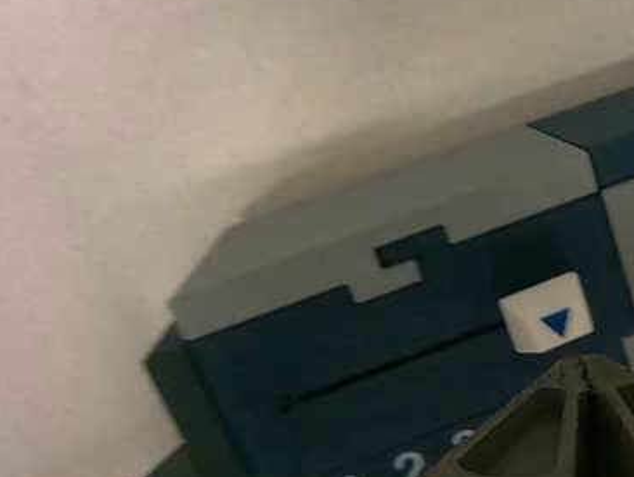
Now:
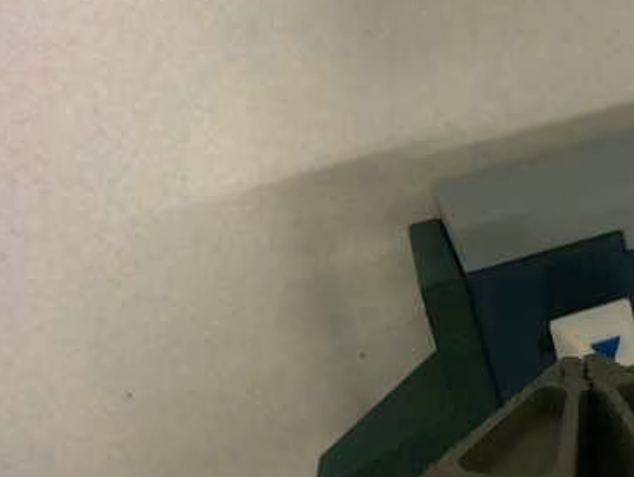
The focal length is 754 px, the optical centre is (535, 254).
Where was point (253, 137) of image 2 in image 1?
[42, 196]
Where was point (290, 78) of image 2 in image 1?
[71, 134]
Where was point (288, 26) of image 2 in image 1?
[61, 82]
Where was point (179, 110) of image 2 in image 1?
out of view
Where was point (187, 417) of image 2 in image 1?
[17, 475]
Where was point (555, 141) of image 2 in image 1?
[359, 171]
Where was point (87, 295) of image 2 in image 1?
out of view
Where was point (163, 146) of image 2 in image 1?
out of view
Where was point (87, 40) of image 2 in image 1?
out of view
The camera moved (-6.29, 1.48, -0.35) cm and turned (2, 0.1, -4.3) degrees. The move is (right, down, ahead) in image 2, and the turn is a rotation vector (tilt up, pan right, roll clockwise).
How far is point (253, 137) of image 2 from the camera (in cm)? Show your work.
Same point in image 1: (42, 196)
Lens distortion: small
Corrected for the turn = (42, 196) rotated by (-2, -0.1, 4.3) degrees = (46, 186)
Parallax in x = 46 - 253 = -207 px
Pixels from centre = 46 - 535 = -489 px
Depth = (focal length * move right - pixels from centre * move ahead) / parallax = (754 * (-6.29) - (-489) * (-0.35)) / (-207) = (-4742.66 - 171.15) / (-207) = -4913.81 / (-207) = 23.7 cm
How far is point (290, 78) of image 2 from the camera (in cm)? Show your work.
Same point in image 1: (71, 134)
Lens distortion: small
Corrected for the turn = (71, 134) rotated by (-2, -0.1, 4.3) degrees = (81, 126)
Parallax in x = 81 - 290 = -209 px
Pixels from centre = 81 - 535 = -454 px
Depth = (focal length * move right - pixels from centre * move ahead) / parallax = (754 * (-6.29) - (-454) * (-0.35)) / (-209) = (-4742.66 - 158.9) / (-209) = -4901.56 / (-209) = 23.5 cm
